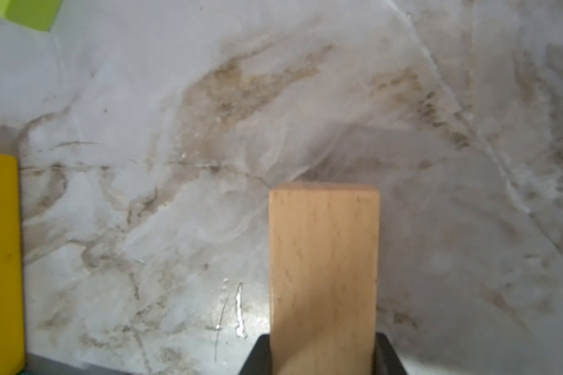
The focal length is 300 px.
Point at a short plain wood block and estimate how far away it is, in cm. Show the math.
Location: (324, 218)
Endpoints: (270, 316), (375, 316)
Size in pixels = 375 - 270 = 105 px
Real size ≈ 2.9 cm
Distance = focal length · real size / size in pixels = 300 · 2.9 / 105 = 8.3 cm
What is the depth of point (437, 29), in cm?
9.2
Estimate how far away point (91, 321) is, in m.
0.13
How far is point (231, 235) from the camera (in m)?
0.11
